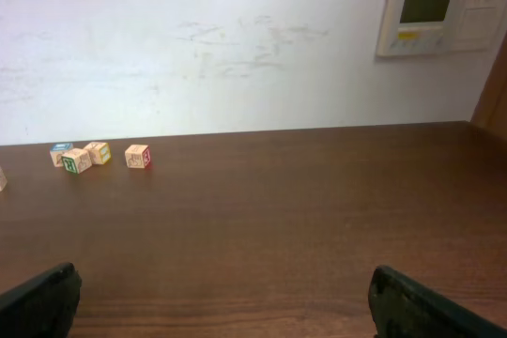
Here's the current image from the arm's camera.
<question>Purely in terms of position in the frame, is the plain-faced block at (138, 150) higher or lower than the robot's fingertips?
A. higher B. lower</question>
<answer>A. higher</answer>
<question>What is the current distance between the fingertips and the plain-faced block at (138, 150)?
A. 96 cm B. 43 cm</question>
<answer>B. 43 cm</answer>
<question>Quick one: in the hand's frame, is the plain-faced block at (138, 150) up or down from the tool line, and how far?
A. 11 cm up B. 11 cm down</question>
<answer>B. 11 cm down</answer>
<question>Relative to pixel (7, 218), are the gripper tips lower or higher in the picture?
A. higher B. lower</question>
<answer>B. lower</answer>
